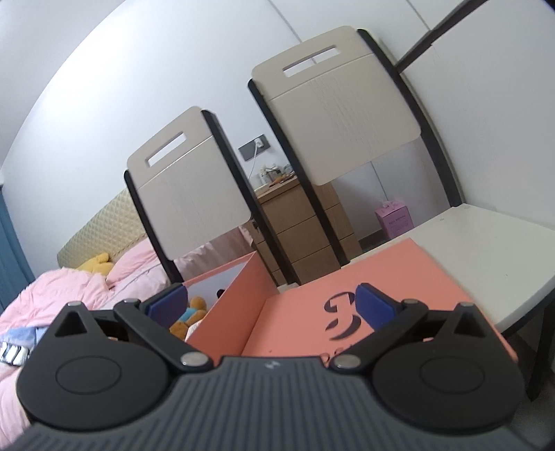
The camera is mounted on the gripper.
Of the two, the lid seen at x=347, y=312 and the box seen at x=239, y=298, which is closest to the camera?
the lid

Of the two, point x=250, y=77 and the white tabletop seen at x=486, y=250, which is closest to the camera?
the white tabletop seen at x=486, y=250

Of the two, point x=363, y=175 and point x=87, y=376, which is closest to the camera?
point x=87, y=376

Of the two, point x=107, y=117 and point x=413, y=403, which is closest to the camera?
point x=413, y=403

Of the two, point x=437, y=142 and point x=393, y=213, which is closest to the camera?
point x=437, y=142

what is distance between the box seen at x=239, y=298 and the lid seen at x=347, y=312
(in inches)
around 7.1in

